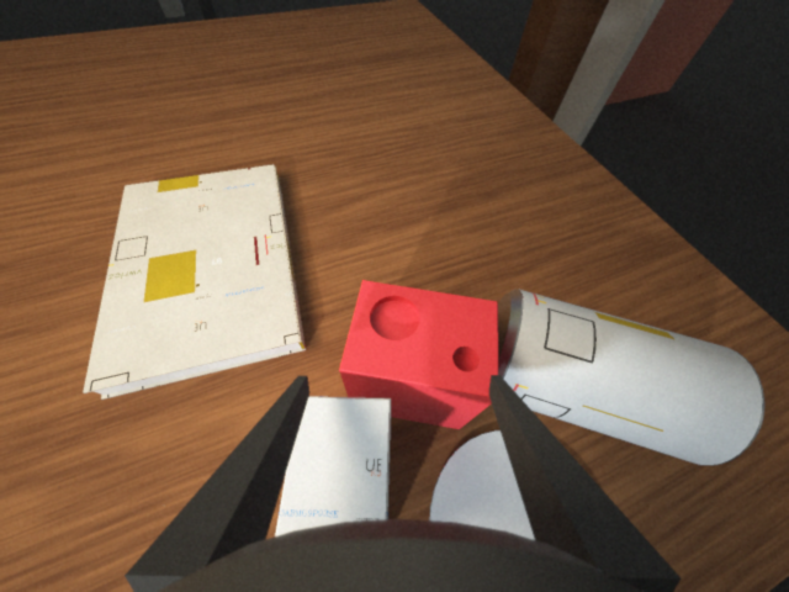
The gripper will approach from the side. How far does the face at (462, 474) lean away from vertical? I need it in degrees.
90 degrees

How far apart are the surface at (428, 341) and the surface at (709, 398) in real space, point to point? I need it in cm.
14 cm

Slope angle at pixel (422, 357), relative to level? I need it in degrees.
0 degrees

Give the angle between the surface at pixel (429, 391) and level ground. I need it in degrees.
89 degrees

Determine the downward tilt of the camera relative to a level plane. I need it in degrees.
59 degrees

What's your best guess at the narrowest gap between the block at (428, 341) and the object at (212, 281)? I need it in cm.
4 cm

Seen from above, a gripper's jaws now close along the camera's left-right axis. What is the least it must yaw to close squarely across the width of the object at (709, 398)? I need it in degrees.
76 degrees

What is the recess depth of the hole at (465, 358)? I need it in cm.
1 cm

